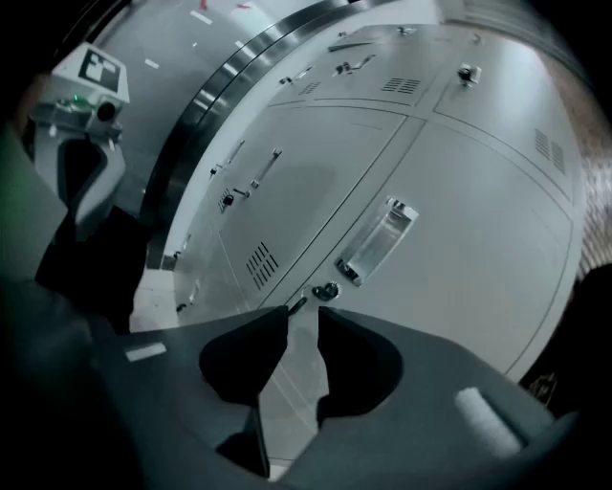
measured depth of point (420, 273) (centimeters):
14
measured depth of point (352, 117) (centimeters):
23
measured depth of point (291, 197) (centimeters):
26
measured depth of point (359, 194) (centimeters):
19
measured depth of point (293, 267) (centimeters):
22
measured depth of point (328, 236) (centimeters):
20
